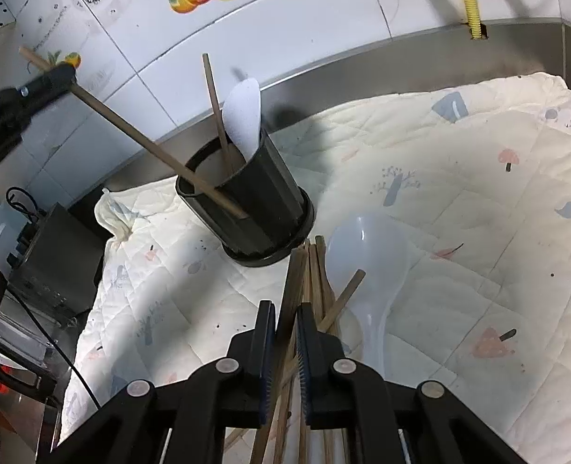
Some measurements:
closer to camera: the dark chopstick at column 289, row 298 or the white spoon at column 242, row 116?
the dark chopstick
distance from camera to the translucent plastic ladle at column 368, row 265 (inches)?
9.7 in
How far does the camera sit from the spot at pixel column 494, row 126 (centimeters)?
26.2 cm
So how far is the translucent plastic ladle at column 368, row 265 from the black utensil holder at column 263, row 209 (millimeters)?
107 mm
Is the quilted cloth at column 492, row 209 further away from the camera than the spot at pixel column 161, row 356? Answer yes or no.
no
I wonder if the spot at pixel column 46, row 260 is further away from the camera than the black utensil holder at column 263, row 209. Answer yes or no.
yes
